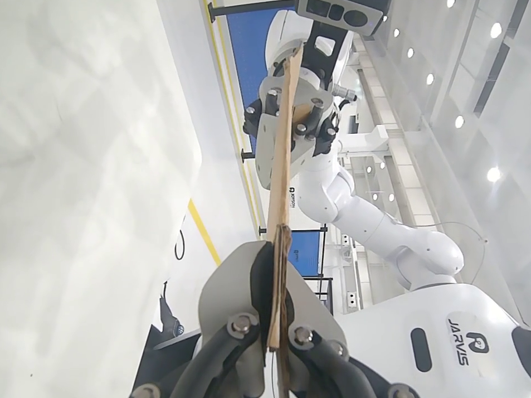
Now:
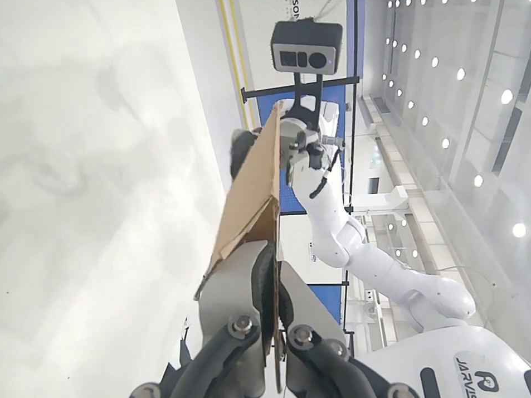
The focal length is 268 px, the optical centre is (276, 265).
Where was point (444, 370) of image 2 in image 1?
[436, 332]
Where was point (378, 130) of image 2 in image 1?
[361, 61]
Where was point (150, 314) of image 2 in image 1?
[121, 287]
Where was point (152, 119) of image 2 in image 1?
[96, 39]
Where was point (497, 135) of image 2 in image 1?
[483, 73]
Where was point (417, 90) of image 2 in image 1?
[404, 15]
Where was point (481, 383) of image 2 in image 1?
[472, 345]
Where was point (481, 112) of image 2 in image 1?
[469, 46]
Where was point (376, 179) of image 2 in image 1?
[356, 117]
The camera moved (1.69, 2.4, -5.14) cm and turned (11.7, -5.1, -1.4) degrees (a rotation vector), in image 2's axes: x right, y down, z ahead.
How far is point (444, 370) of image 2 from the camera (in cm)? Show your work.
Match in image 1: (436, 332)
Lens distortion: too large to triangulate
Estimated depth ≈ 41.1 cm
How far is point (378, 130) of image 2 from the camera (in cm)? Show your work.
Match in image 1: (361, 61)
Lens distortion: too large to triangulate
Estimated depth ≈ 651.9 cm
